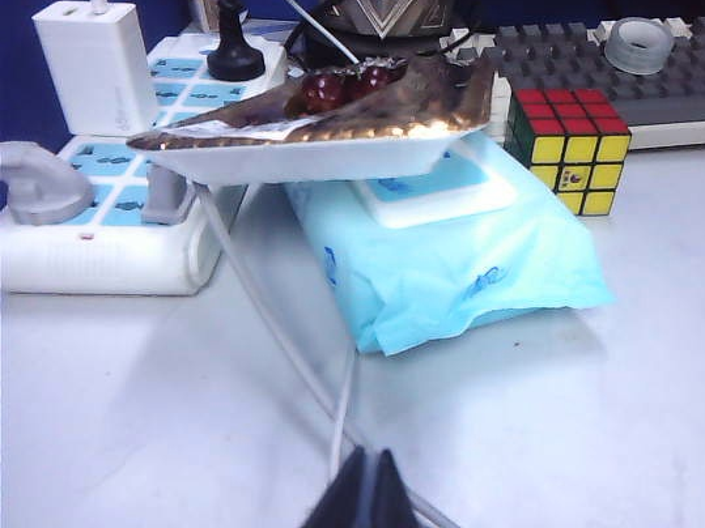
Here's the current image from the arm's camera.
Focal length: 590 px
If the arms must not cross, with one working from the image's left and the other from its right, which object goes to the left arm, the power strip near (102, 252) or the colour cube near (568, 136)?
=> the power strip
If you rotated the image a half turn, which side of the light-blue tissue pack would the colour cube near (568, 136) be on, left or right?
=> left
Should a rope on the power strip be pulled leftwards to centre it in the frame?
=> no
